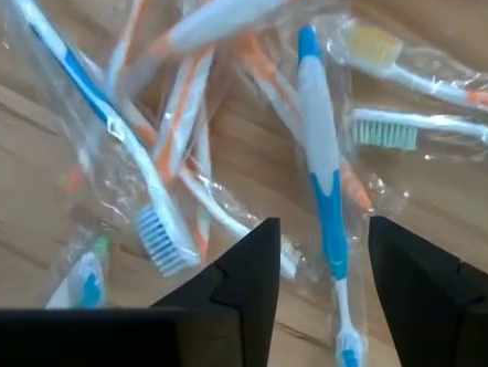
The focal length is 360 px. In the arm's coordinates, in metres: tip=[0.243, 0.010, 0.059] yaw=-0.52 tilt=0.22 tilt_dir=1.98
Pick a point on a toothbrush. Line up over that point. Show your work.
Toothbrush: at (317, 111)
Spot straight below the gripper: (340, 182)
Gap right in the picture ≈ -0.011 m
Gap up in the picture ≈ 0.032 m
Picture right, in the arm's axes = (cos(yaw), sin(yaw)) = (cos(-0.52), sin(-0.52)) = (0.868, -0.497)
Picture up, in the arm's axes = (-sin(yaw), cos(yaw)) = (0.497, 0.868)
Move = gap right * picture right + gap up * picture up = -0.011 * (0.868, -0.497) + 0.032 * (0.497, 0.868) = (0.006, 0.033) m
New position = tip + move = (0.243, 0.010) + (0.006, 0.033) = (0.249, 0.043) m
Distance to move = sqrt(0.006^2 + 0.033^2) = 0.034 m
Lined up before moving (within 0.02 m)? 0.034 >= 0.02, so no
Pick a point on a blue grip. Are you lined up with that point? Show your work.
Blue grip: at (335, 241)
Spot straight below the gripper: (340, 182)
Gap right in the picture ≈ -0.002 m
Gap up in the picture ≈ -0.029 m
Picture right, in the arm's axes = (cos(yaw), sin(yaw)) = (cos(-0.52), sin(-0.52)) = (0.868, -0.497)
Picture up, in the arm's axes = (-sin(yaw), cos(yaw)) = (0.497, 0.868)
Move = gap right * picture right + gap up * picture up = -0.002 * (0.868, -0.497) + (-0.029) * (0.497, 0.868) = (-0.016, -0.024) m
New position = tip + move = (0.243, 0.010) + (-0.016, -0.024) = (0.227, -0.014) m
Distance to move = sqrt((-0.016)^2 + (-0.024)^2) = 0.029 m
Lined up (within 0.02 m)? 0.029 >= 0.02, so no
